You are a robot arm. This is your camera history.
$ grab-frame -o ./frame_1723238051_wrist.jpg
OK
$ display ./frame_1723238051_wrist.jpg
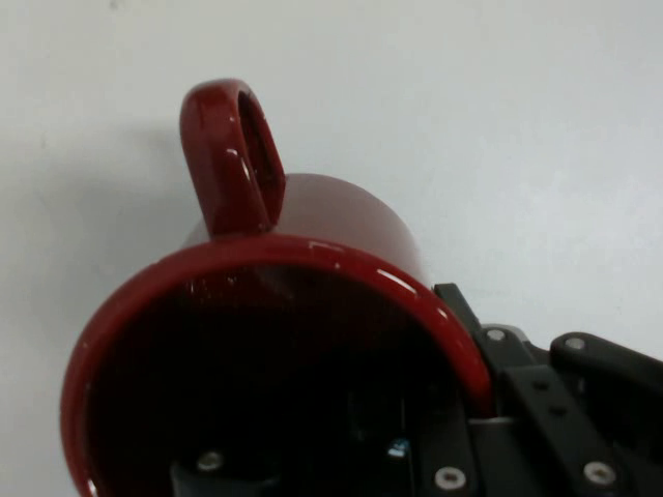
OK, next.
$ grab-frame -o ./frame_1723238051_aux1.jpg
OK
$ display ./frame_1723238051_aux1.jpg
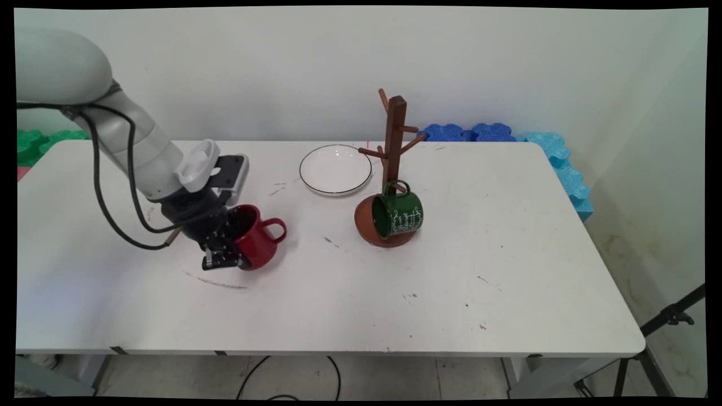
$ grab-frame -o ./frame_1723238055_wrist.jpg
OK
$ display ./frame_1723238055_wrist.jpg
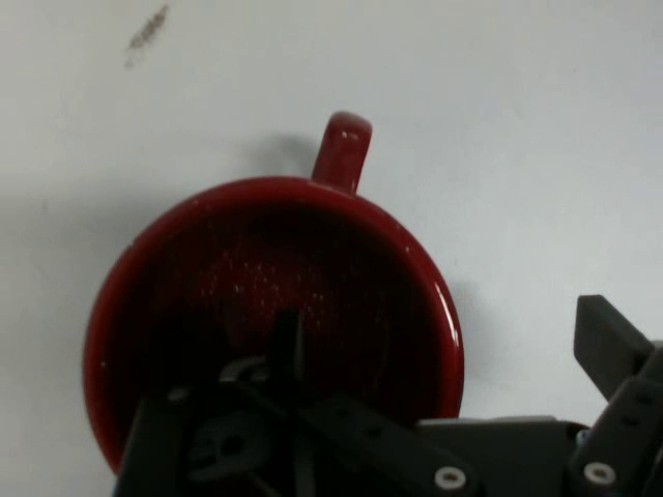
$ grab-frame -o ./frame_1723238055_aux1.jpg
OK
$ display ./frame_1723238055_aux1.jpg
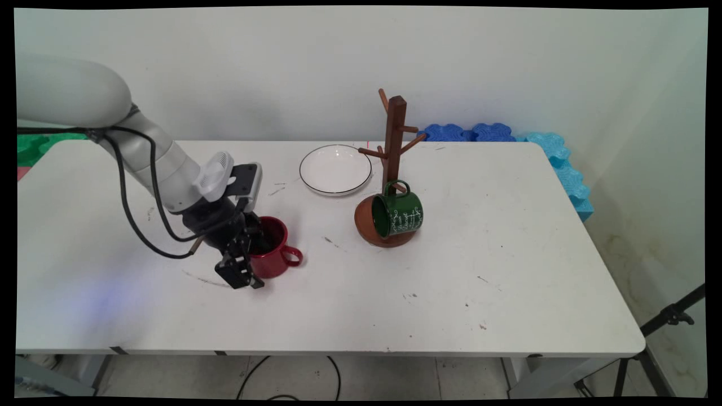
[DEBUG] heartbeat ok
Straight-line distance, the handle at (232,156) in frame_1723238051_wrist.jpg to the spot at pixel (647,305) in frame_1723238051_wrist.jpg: 210 mm.
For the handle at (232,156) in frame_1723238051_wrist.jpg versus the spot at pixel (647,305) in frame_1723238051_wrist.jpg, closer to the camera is the handle at (232,156) in frame_1723238051_wrist.jpg.
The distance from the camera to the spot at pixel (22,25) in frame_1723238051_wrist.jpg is 248 mm.
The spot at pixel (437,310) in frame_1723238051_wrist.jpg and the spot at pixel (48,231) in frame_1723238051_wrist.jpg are 184 mm apart.
